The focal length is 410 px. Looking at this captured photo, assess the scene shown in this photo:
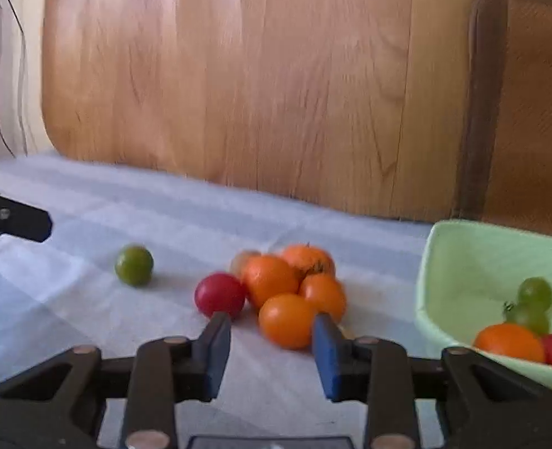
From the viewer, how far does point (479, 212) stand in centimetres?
43.2

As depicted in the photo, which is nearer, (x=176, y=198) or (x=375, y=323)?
(x=375, y=323)

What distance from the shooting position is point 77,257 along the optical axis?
0.308 meters

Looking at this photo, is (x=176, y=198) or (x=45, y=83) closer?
(x=176, y=198)

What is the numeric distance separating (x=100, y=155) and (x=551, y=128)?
2.133 feet

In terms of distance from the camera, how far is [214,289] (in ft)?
0.778

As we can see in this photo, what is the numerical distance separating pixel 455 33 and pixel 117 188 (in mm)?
439

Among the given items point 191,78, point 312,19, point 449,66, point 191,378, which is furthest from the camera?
point 191,78

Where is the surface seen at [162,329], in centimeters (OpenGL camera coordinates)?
(-6.6, -6.2, -23.2)

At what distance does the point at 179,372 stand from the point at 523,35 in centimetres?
44.0

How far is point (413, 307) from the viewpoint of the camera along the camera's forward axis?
0.878ft

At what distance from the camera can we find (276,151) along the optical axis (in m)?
0.506

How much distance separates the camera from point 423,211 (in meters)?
0.455

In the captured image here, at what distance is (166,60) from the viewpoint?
0.543m

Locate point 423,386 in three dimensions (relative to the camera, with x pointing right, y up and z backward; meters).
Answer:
(0.033, -0.036, -0.084)

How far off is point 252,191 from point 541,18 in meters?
0.403

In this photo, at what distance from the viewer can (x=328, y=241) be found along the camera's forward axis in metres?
0.377

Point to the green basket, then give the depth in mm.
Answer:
(452,257), 272 mm
